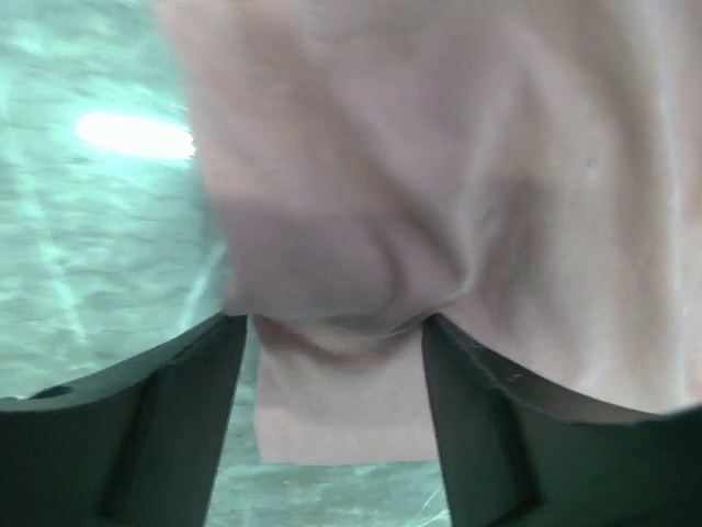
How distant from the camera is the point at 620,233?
134 millimetres

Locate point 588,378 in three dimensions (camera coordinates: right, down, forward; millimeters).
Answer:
(95, 44, 169)

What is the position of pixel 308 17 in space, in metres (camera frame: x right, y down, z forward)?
(-0.010, -0.064, 0.109)

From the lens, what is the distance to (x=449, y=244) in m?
0.130

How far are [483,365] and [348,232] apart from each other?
0.056 meters

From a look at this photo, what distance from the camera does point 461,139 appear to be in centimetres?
11.3

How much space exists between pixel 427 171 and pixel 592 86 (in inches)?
1.84

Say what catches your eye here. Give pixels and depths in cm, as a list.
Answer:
- pink t-shirt (439, 165): 11.6 cm

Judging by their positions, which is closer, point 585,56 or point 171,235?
point 585,56

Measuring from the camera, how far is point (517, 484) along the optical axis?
64mm

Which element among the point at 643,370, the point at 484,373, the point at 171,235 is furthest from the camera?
the point at 643,370

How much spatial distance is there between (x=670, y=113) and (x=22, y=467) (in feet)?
0.512

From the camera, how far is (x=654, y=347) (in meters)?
0.163

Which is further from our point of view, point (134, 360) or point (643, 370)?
point (643, 370)

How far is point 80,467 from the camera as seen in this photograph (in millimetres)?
61

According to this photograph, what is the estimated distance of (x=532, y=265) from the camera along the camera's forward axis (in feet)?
0.450

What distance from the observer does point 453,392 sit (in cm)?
10.4

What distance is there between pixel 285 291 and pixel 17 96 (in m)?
0.094
